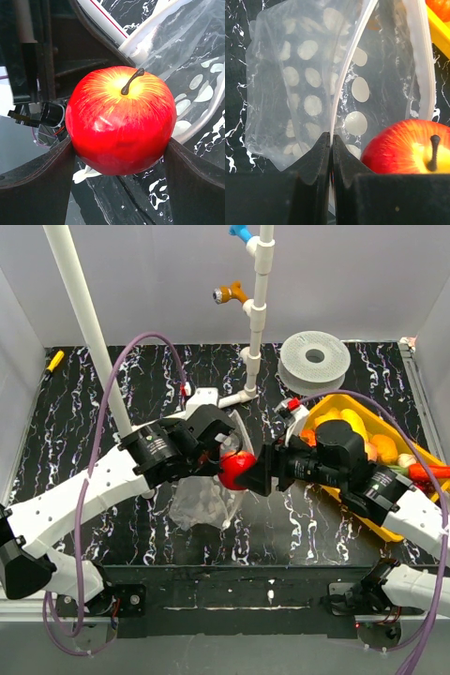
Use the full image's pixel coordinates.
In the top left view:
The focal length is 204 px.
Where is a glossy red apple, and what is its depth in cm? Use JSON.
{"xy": [120, 119], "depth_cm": 11.1}
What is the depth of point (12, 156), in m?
0.631
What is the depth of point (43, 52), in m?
0.123
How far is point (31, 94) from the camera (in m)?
0.135
